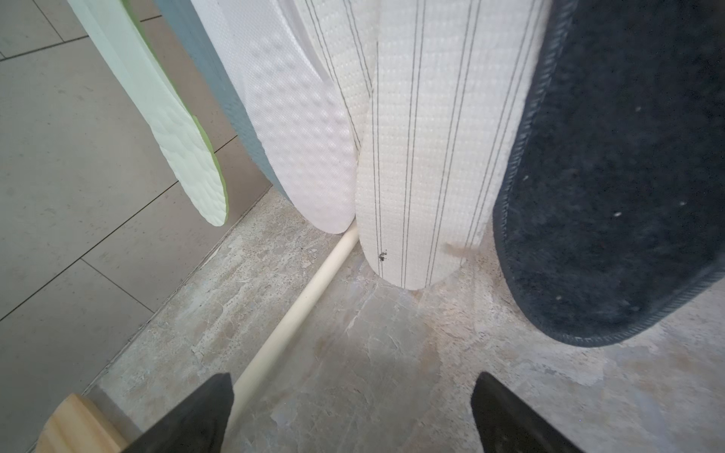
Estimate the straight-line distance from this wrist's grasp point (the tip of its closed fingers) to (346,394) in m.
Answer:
0.074

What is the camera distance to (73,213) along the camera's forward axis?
7.93 inches

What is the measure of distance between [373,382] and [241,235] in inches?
7.61

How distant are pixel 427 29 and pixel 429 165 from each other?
0.145 feet

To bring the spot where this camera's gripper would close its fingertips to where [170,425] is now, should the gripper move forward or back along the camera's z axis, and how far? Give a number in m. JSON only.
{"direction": "back", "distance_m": 0.027}

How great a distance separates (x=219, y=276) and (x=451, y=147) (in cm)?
22.4

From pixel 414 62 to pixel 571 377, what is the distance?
0.582 feet

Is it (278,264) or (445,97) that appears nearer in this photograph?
(445,97)

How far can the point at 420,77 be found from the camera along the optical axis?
8.9 centimetres

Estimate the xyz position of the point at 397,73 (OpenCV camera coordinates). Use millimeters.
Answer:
(16, -55, 91)

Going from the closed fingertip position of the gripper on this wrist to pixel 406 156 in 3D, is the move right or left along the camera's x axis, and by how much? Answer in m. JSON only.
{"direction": "right", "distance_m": 0.023}

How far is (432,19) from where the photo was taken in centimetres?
7.7

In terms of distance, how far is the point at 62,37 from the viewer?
0.177 metres

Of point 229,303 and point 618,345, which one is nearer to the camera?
point 618,345

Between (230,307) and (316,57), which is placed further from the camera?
(230,307)

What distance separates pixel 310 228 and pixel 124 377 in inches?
7.09

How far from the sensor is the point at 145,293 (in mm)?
256

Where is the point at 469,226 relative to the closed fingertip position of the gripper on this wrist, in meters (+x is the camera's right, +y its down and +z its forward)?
(0.055, -0.055, 0.025)

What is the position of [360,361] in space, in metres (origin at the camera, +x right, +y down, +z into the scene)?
(0.005, 0.077, 0.168)

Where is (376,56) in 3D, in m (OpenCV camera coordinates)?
(0.009, -0.064, 0.095)

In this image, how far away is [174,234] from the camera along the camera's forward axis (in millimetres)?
268

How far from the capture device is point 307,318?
194mm

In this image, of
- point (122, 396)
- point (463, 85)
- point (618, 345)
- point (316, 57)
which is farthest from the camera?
point (122, 396)

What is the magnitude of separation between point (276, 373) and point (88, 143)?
22.4 cm

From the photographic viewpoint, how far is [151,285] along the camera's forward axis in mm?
260

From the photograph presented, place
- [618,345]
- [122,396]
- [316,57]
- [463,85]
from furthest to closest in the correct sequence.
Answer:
[122,396] > [618,345] > [316,57] > [463,85]

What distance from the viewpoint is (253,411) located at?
158 mm
